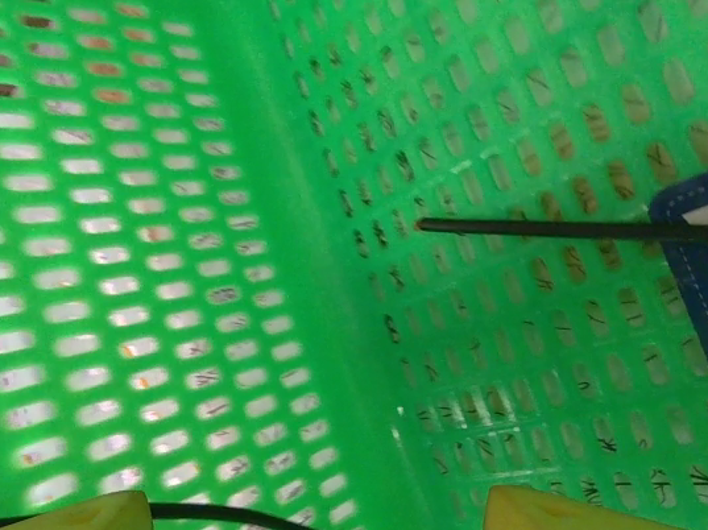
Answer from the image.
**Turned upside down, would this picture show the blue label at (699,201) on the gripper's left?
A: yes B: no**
A: yes

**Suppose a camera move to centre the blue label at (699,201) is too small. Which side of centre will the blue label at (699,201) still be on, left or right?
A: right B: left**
A: right

